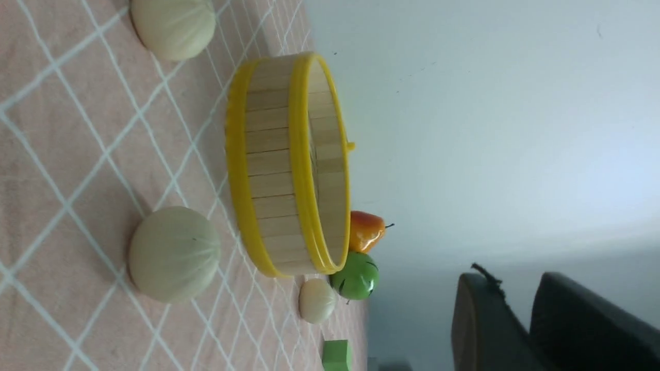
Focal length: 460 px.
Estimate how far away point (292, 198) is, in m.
0.381
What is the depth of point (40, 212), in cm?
20.0
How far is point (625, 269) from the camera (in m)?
1.018
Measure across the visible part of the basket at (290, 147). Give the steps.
Physical size ≈ 20.2 cm
Edge pixels: (284, 56), (296, 274)
Size in pixels = √((296 − 284)² + (274 − 56)²) = 218 px
